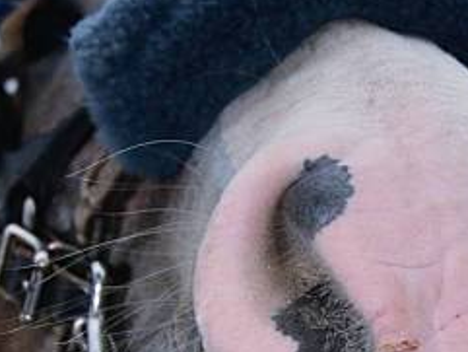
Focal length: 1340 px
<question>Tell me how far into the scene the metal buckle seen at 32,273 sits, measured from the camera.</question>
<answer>Somewhere near 0.635 m.</answer>
